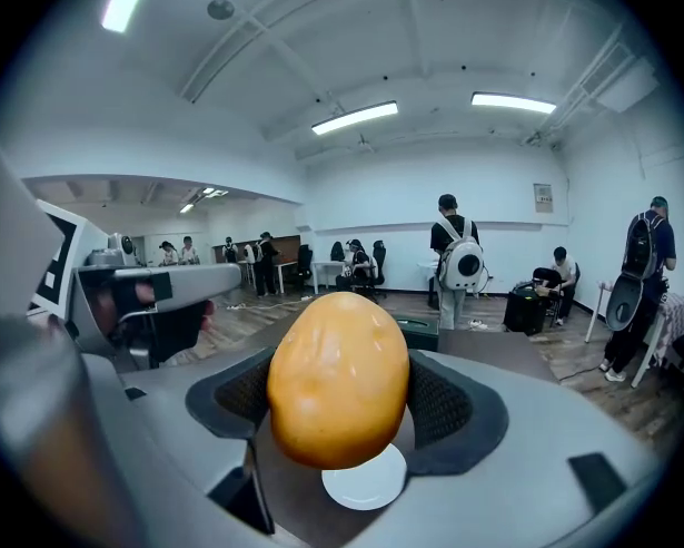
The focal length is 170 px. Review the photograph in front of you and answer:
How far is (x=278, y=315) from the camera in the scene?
3007 millimetres

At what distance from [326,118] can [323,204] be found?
2031 millimetres

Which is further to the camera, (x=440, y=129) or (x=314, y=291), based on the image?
(x=314, y=291)

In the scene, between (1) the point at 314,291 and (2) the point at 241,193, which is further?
(1) the point at 314,291

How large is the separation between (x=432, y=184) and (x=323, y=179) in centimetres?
264.4

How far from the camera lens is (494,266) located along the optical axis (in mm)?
2841

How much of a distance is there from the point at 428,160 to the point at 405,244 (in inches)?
74.53

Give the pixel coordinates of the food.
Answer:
(337, 373)

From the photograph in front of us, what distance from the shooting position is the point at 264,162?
9.483ft

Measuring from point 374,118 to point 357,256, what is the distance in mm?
2730

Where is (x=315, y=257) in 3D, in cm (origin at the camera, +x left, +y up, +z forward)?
(73.6, 44.5, 460.0)

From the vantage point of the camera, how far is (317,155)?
140.47 inches

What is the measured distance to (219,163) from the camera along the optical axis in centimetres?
209.9

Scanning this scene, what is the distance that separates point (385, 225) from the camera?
3694mm

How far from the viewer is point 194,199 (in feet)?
14.229

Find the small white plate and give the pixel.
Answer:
[364,486]

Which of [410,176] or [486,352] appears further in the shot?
[410,176]

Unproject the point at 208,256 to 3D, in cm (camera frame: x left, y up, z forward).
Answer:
(656.6, 81.7, 699.1)

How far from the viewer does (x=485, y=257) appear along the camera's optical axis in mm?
2897
